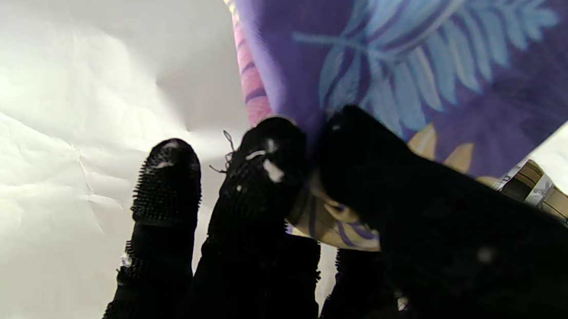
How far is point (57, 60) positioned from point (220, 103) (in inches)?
11.90

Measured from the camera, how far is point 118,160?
552 millimetres

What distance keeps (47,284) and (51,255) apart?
0.070 meters

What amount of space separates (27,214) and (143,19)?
42.8cm

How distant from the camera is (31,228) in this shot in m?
0.508

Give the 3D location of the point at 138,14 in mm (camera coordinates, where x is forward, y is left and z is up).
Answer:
(448, 237, 236)

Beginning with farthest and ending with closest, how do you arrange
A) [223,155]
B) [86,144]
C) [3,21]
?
[223,155] > [86,144] > [3,21]

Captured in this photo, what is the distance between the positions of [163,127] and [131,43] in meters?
0.170

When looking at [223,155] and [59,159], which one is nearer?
[59,159]

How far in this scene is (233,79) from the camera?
0.636 m

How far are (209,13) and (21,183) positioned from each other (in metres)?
0.465

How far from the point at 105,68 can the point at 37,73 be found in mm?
95

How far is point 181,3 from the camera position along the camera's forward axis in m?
0.486

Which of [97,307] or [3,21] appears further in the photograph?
[97,307]

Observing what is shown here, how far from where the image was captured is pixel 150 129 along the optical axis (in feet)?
1.819

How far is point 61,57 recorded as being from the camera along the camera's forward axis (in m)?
0.412

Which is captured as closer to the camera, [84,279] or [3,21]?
[3,21]

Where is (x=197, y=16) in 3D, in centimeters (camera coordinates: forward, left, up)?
(51.5, 15.9, 26.3)

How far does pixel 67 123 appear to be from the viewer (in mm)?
463

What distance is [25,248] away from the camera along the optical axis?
512 millimetres

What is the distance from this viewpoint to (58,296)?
0.566 meters

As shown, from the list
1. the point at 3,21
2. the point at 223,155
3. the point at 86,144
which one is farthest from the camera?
the point at 223,155

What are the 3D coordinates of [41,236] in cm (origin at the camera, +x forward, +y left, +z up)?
(52.2, 49.0, -15.6)
